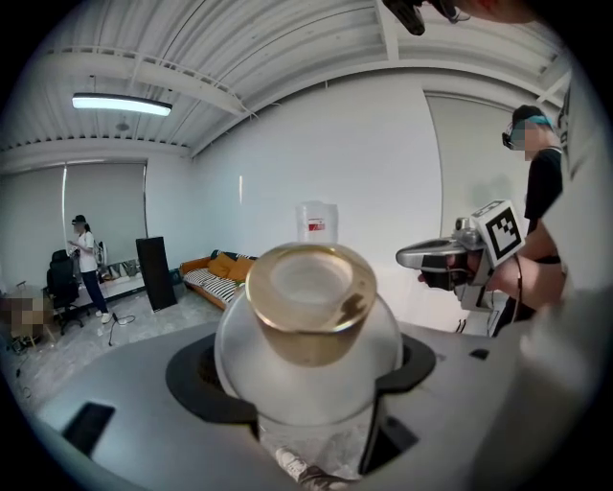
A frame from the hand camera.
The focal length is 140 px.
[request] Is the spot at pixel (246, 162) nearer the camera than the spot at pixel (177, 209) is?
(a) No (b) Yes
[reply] b
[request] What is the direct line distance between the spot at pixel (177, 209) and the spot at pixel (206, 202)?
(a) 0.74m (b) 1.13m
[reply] a
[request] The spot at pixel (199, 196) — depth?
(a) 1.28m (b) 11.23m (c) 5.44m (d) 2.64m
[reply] d
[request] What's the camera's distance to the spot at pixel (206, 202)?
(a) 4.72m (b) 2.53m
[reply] b
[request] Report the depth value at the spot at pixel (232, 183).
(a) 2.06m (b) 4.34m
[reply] a
